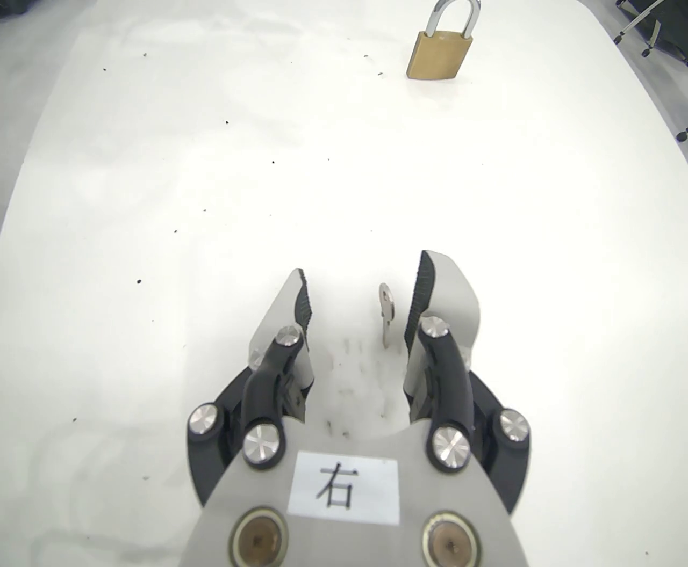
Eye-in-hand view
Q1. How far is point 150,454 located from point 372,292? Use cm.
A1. 13.9 centimeters

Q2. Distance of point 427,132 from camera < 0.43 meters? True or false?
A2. true

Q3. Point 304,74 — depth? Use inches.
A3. 7.8 inches

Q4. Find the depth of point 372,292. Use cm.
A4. 14.9 centimeters

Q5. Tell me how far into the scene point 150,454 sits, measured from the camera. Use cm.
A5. 11.2 centimeters

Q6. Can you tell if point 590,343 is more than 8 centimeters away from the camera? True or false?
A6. true

